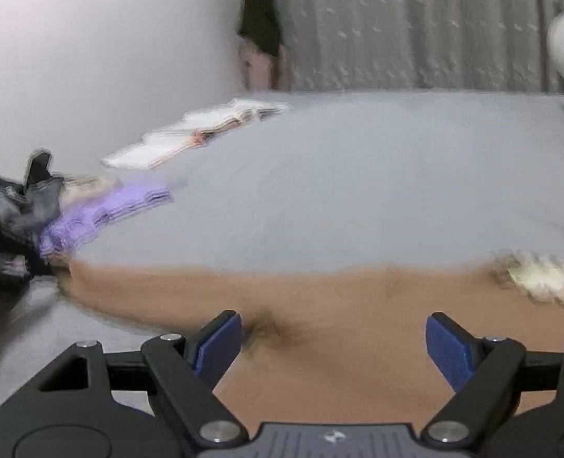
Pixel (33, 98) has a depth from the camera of 1.43 meters.
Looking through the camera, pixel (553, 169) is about 0.51 meters away.
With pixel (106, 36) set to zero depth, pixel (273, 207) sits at -1.10 meters.
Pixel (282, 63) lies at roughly 2.47 meters from the camera.
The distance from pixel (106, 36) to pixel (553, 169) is 2.00 meters.
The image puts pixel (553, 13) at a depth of 1.51 meters.
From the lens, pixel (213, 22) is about 2.25 meters away.
